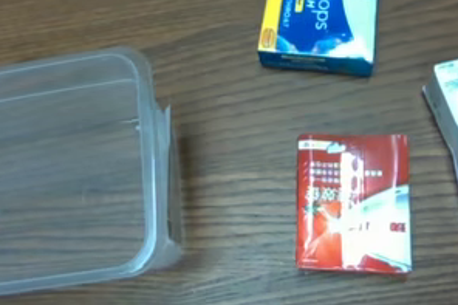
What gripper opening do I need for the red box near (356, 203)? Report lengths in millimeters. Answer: 69
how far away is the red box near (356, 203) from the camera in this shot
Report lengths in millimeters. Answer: 315
